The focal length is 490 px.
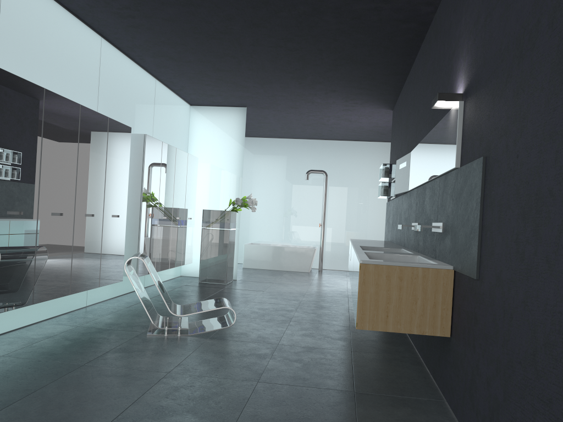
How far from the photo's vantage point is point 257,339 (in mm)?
5533

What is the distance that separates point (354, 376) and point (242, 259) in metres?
10.3

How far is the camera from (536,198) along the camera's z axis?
7.51ft

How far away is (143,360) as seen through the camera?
4.51 m

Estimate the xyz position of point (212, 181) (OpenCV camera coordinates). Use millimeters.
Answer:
(-1512, -890, 10685)

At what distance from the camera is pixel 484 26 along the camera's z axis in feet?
11.2

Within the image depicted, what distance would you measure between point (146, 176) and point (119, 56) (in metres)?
1.84

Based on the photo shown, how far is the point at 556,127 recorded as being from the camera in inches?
83.4

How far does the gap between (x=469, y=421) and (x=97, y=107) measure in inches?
235

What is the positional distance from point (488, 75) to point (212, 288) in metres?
6.99

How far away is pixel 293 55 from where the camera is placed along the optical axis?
23.4ft

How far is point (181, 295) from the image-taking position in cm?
825

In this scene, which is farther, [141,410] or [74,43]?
[74,43]

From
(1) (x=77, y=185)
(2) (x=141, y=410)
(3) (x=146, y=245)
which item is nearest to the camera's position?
(2) (x=141, y=410)

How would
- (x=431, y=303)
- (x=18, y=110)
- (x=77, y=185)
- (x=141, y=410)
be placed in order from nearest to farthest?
(x=141, y=410) → (x=431, y=303) → (x=18, y=110) → (x=77, y=185)

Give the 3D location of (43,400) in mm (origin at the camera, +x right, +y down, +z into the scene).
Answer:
(-1683, 1263, 3443)

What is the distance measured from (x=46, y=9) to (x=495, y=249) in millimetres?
5418

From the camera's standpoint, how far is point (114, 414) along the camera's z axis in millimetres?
3281

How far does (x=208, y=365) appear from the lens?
4.47 meters

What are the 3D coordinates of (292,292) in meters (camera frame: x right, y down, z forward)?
(0.21, 1.35, 9.29)

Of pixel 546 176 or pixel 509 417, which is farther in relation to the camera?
pixel 509 417

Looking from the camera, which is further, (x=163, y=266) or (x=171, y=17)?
(x=163, y=266)

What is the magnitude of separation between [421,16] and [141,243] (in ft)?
16.6
